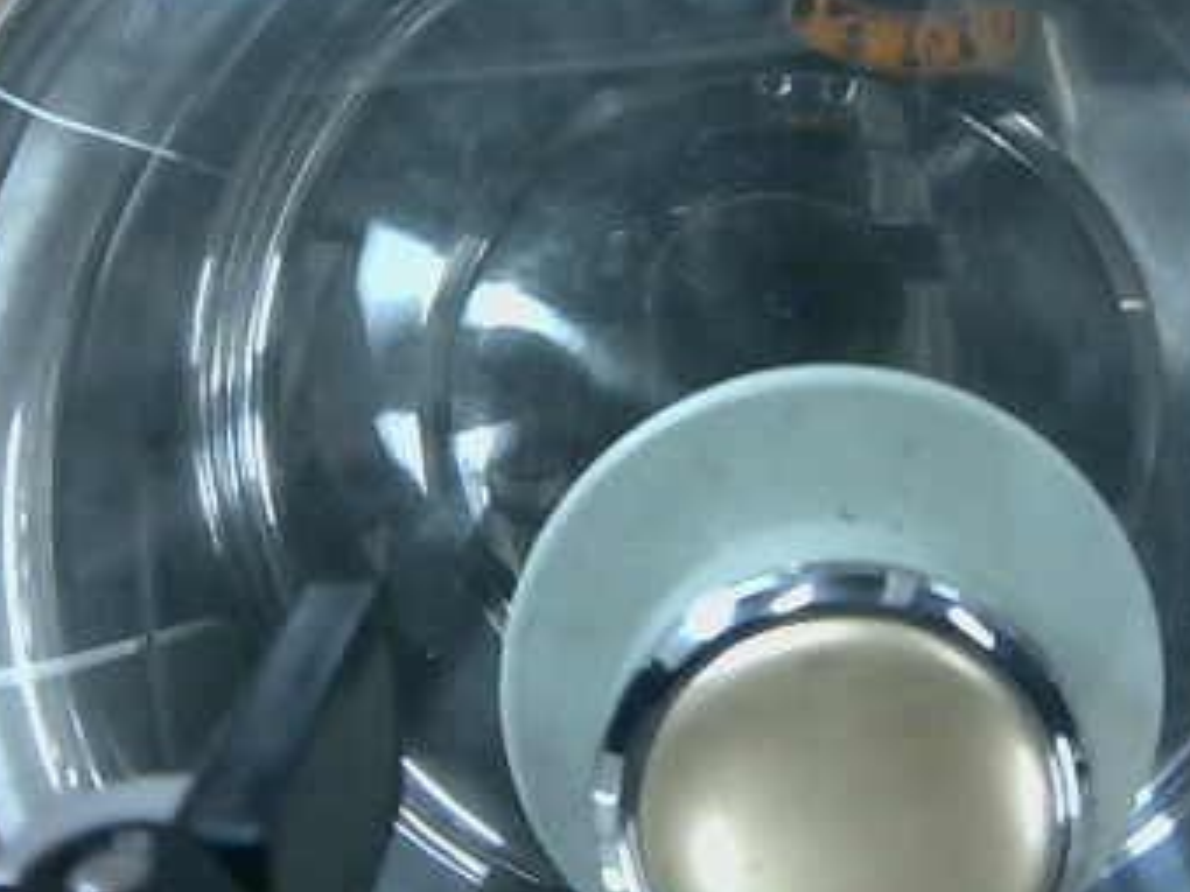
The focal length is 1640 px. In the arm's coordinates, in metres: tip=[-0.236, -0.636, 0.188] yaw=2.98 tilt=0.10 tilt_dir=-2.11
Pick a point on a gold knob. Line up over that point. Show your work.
Gold knob: pixel (841, 799)
Where the gripper would land: (881, 625)
Gap right in the image ≈ -0.006 m
Gap up in the image ≈ -0.009 m
Image right, in the arm's axes = (cos(yaw), sin(yaw)) = (cos(2.98), sin(2.98)) = (-0.987, 0.161)
Image up, in the arm's axes = (-sin(yaw), cos(yaw)) = (-0.161, -0.987)
Move = gap right × image right + gap up × image up = -0.006 × (-0.987, 0.161) + (-0.009) × (-0.161, -0.987) = (0.007, 0.008) m
Target = tip + move = (-0.236, -0.636) + (0.007, 0.008) = (-0.229, -0.628) m
Distance to move = √(0.007² + 0.008²) = 0.011 m
Lined up before the move (within 0.02 m)? 0.011 < 0.02, so yes
